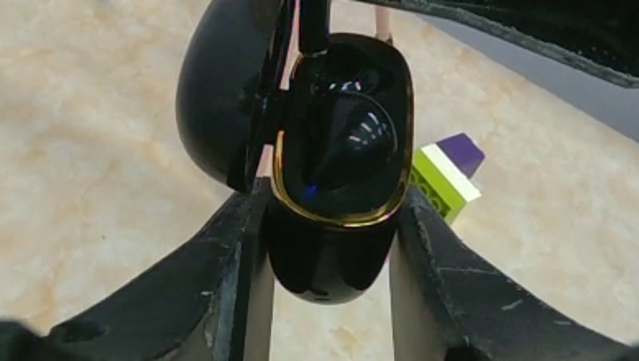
the surface at (271, 233) distance to camera (cm)	12.0
measured depth of the surface at (610, 214) (cm)	69.8
real distance the surface at (605, 133) to the surface at (610, 214) (cm)	12.6
distance from camera to the surface at (22, 265) (cm)	47.9
